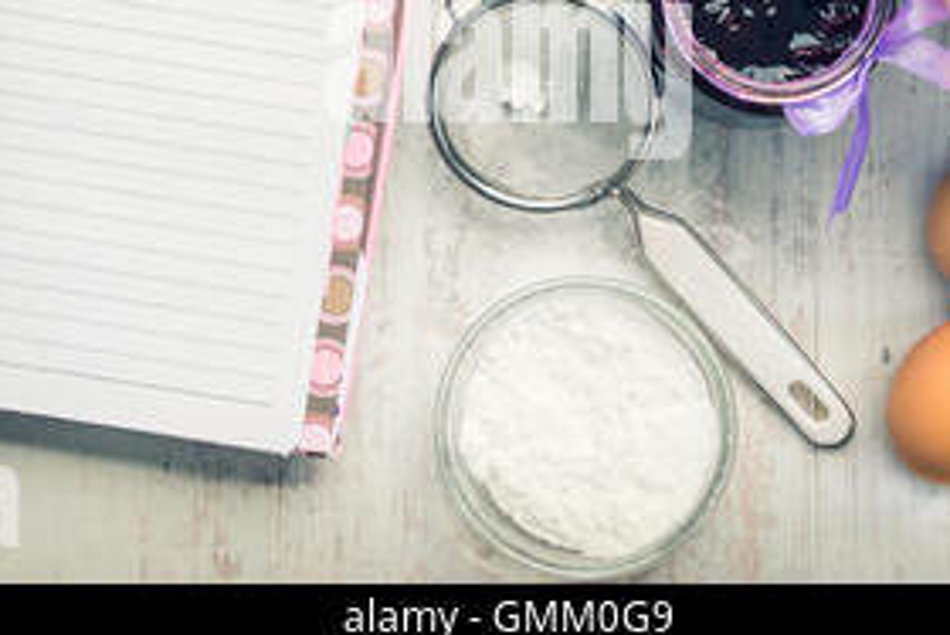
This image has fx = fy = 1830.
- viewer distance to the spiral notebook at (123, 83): 58.3 centimetres
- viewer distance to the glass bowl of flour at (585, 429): 57.9 centimetres
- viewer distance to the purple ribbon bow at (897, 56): 56.1 centimetres
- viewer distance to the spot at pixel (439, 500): 59.6 centimetres
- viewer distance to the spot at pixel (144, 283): 58.1 centimetres
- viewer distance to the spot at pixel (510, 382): 58.2 centimetres
